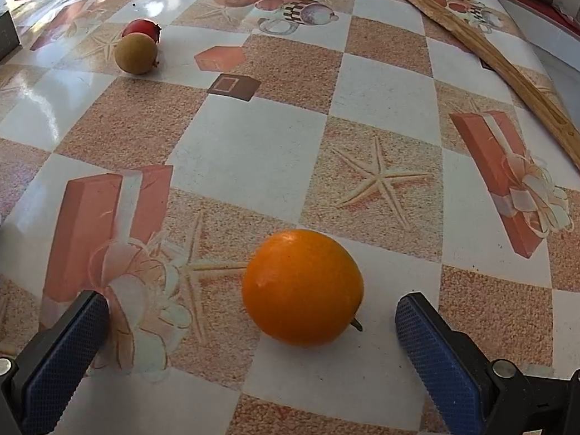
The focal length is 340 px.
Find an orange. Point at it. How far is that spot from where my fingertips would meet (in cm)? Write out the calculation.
Where the fingertips would meet: at (252, 290), depth ≈ 12.9 cm
Orange: at (301, 286), depth ≈ 9.0 cm
Forward = object depth - fingertip depth = 9.0 - 12.9 = -3.9 cm
Right of the fingertips ≈ 1.3 cm
Down from the fingertips ≈ -1.2 cm
Total distance = √(forward² + right² + down²) = √((-3.9)² + 1.3² + (-1.2)²) = 4.3 cm
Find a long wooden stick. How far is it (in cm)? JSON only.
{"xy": [485, 55], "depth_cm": 19.8}
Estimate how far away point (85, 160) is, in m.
0.151
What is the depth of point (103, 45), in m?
0.214
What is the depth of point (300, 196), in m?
0.139
